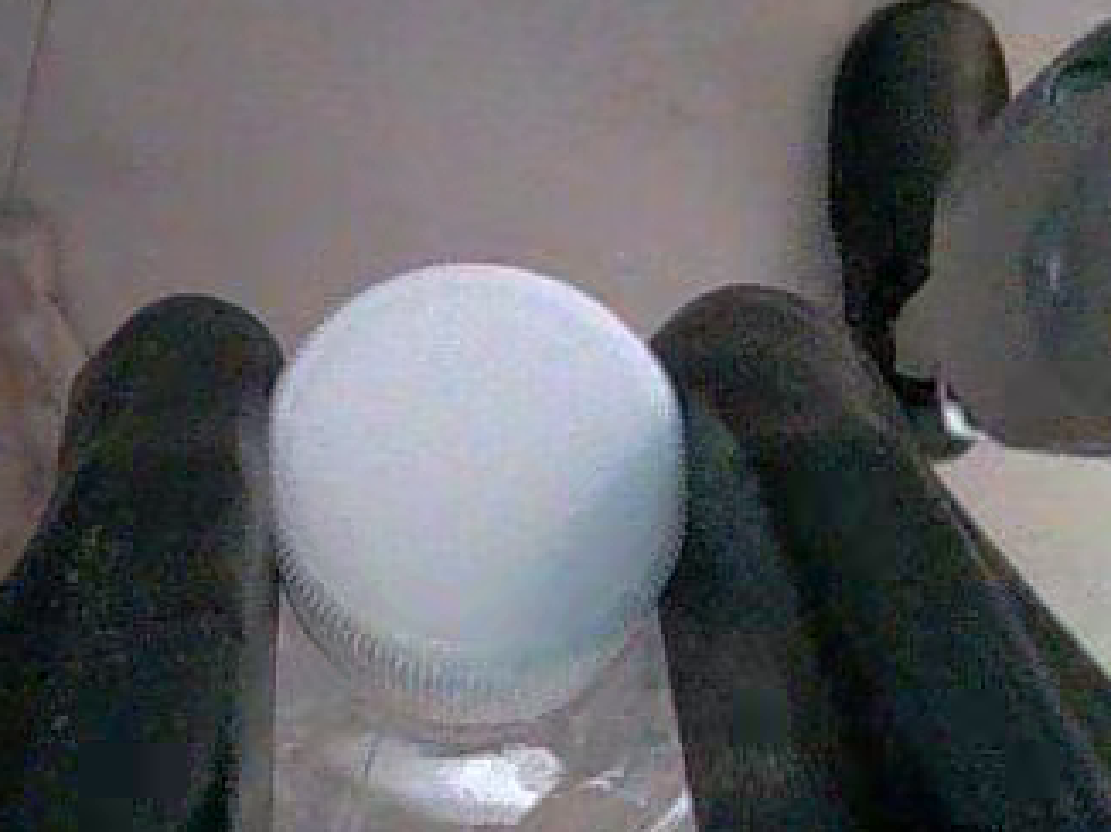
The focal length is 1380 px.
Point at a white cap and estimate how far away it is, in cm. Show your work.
Location: (475, 427)
Edge pixels: (478, 267), (478, 721)
Apparent size = 721 - 267 = 454 px
Actual size ≈ 2.8 cm
Distance from the camera = focal length * actual size / apparent size = 1380 * 2.8 / 454 = 8.5 cm
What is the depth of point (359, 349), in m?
0.09
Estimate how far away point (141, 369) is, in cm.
8.7
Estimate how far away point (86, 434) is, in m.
0.08
